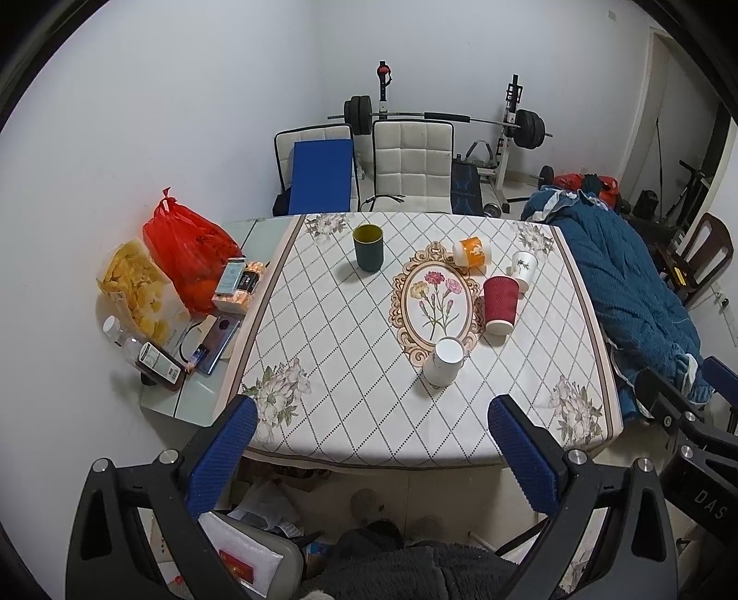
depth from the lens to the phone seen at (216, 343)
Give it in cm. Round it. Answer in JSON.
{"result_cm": 62}
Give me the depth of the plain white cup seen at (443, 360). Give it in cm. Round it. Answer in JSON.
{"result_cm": 47}
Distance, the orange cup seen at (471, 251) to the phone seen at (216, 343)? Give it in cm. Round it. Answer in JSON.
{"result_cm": 67}
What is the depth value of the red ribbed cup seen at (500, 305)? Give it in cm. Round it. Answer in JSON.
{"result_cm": 56}
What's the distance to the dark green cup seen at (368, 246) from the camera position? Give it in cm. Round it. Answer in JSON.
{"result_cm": 64}
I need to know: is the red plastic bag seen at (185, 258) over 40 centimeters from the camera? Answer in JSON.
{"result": true}
